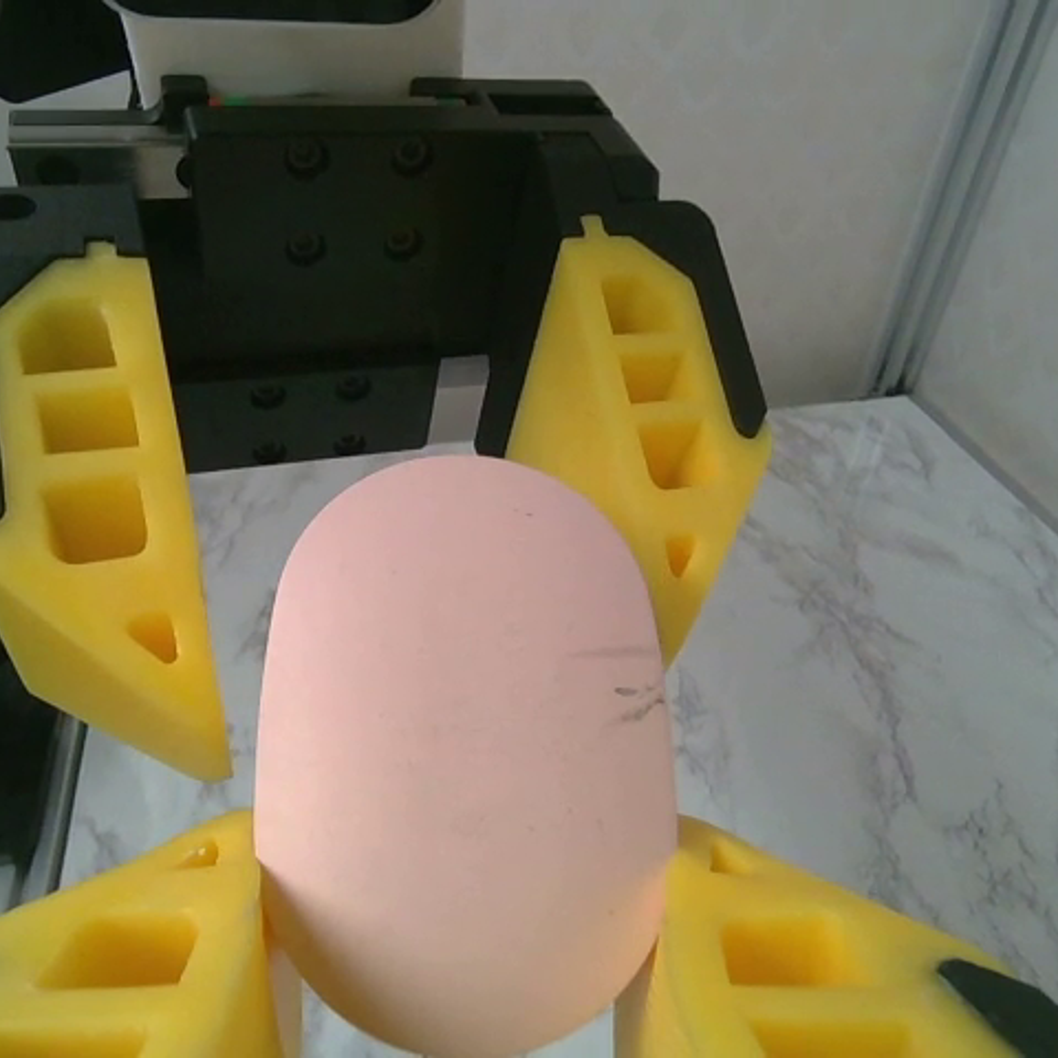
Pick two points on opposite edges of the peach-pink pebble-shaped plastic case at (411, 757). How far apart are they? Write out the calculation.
Actual span ≈ 3.9 cm
Endpoints: (258, 757), (671, 757)
Span in the image = 671 - 258 = 413 px
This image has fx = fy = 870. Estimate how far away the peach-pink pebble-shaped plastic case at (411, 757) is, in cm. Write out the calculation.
Distance = focal length × actual span / span in the image = 870 × 3.9 / 413 = 8.2 cm
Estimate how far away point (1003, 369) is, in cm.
73.5
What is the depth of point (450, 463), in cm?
9.6
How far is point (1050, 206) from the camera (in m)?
0.671
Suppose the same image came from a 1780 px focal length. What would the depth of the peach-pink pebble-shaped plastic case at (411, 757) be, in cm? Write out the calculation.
Distance = focal length × actual span / span in the image = 1780 × 3.9 / 413 = 16.8 cm
